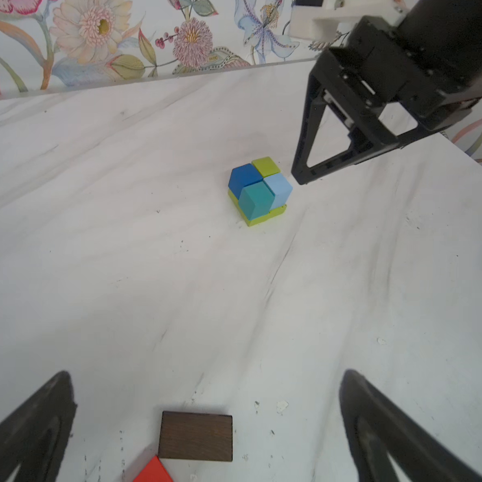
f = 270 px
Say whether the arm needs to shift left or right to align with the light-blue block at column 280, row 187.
right

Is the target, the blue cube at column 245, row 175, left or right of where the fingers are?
right

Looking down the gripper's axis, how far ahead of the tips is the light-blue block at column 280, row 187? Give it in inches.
10.8

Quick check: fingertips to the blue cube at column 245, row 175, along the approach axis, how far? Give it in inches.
11.2

